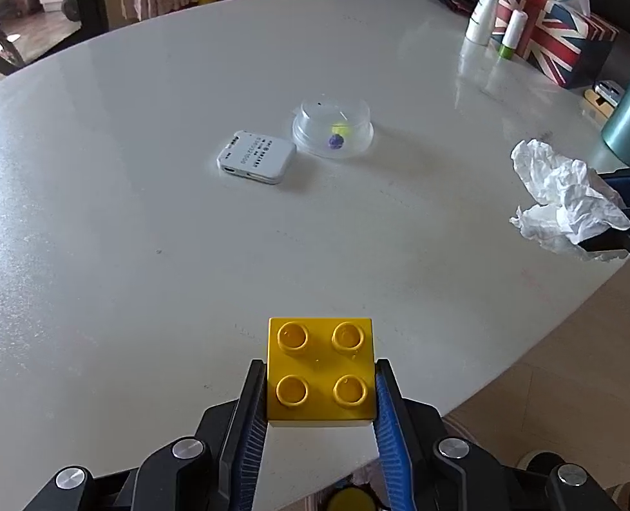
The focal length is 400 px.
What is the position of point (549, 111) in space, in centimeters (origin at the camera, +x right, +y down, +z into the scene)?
(25.0, -15.9, 35.3)

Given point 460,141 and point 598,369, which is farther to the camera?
point 598,369

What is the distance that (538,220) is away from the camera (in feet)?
0.436

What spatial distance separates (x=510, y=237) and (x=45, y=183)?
1.133 feet

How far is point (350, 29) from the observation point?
16.02 inches

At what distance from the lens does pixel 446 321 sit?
0.210 m

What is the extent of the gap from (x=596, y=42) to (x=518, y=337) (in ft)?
1.305

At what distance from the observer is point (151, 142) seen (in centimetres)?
27.8

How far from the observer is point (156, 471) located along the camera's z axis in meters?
0.066

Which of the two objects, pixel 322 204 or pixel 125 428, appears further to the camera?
pixel 322 204

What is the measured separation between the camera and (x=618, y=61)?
1.734ft

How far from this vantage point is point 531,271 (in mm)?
233

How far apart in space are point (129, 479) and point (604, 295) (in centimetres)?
102.0

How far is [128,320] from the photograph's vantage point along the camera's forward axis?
0.198 m

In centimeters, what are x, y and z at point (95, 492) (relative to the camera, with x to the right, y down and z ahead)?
(-4.6, 4.8, 6.2)

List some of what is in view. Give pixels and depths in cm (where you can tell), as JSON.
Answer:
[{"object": "clear dome", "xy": [333, 128]}, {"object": "yellow brick", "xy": [320, 369], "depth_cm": 10.9}, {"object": "white box", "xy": [256, 157], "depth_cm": 26.0}, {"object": "flag-printed box", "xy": [560, 28], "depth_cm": 34.8}]

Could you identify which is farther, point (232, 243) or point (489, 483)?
point (232, 243)

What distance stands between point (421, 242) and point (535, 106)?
0.253m
